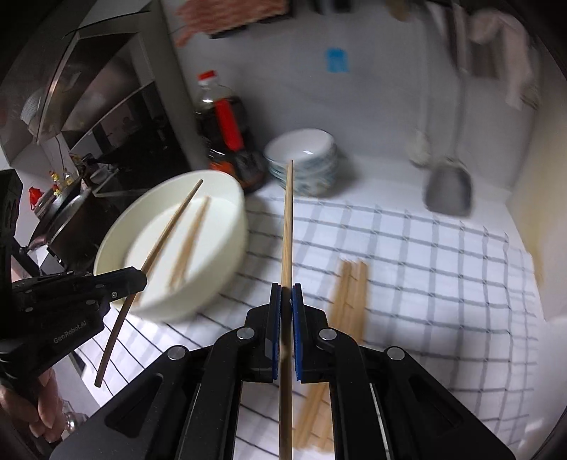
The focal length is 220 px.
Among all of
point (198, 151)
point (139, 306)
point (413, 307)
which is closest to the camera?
point (139, 306)

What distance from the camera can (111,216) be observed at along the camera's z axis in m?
0.439

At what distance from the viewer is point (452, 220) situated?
260 millimetres

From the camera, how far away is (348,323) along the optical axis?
0.750 ft

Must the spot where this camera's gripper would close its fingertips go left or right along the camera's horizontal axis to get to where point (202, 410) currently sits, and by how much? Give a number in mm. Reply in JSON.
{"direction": "left", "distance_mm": 22}

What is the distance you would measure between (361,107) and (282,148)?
0.535 feet

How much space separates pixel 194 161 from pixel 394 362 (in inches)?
20.65

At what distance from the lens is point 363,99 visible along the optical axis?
0.982 ft

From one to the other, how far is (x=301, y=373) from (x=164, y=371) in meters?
0.046

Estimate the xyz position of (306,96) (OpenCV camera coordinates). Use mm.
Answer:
(38, -265, 333)

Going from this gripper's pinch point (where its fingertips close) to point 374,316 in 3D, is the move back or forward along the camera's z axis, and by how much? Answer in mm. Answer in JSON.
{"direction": "forward", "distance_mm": 100}

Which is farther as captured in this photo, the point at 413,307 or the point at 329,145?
the point at 329,145

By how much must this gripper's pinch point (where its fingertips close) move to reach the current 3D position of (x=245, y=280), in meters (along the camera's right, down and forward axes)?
(-0.055, 0.018, 0.168)

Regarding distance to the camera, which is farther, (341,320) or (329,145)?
(329,145)

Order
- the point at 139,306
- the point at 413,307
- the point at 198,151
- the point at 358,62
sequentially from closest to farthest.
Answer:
the point at 139,306 → the point at 413,307 → the point at 358,62 → the point at 198,151

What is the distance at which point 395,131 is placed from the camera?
31.9 centimetres

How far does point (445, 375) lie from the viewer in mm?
157

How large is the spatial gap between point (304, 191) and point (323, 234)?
0.084m

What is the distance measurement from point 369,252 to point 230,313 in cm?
20.4

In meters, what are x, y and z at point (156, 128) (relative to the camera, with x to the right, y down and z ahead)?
(-0.292, -0.256, 0.386)

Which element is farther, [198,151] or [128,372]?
[198,151]

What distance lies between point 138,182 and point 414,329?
0.783 m

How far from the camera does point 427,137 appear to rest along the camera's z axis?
292mm

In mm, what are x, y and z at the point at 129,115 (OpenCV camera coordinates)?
(-387, -314, 373)

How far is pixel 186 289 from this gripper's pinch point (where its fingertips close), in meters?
0.142

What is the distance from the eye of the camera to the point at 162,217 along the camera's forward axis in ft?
1.338

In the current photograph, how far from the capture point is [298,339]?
76 mm
